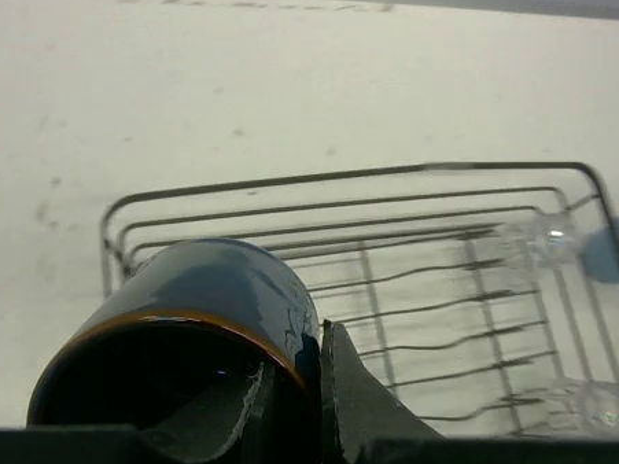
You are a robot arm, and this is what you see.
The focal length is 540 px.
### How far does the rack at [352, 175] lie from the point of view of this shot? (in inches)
Roughly 20.7 inches.

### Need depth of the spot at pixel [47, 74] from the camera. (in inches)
Roughly 19.2 inches from the viewpoint.

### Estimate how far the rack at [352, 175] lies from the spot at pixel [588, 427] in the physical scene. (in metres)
They're about 0.301 metres apart.

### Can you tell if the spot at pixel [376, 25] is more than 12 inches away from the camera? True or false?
True.

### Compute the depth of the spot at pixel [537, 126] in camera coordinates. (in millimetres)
610 millimetres or so.

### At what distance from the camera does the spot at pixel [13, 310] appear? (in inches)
About 16.3 inches from the camera.

